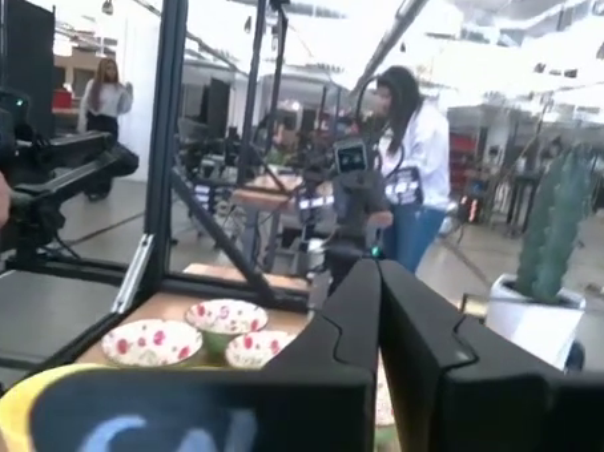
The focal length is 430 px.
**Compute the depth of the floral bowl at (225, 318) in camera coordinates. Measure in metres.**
0.650 metres from the camera.

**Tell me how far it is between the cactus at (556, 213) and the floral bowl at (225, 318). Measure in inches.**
Just about 19.8 inches.

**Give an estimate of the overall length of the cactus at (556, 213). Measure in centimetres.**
I'd guess 21.5 centimetres.

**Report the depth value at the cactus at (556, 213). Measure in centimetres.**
59.1 centimetres, roughly.

